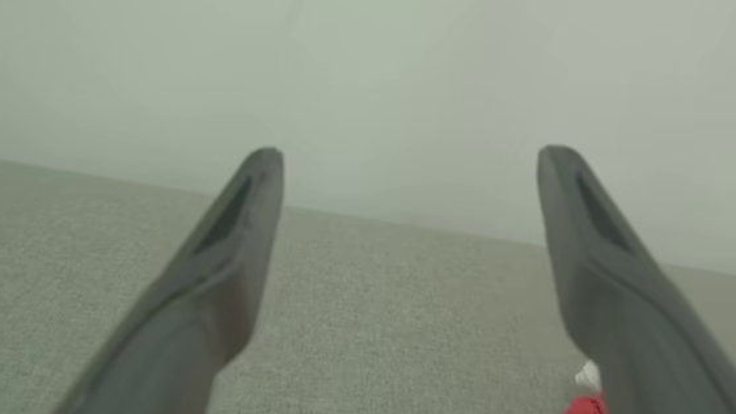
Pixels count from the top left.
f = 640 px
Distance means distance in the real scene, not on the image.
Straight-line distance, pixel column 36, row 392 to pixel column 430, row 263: 24.6 cm.
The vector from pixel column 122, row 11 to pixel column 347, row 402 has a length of 41.5 cm.
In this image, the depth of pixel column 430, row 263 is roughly 44.2 cm.
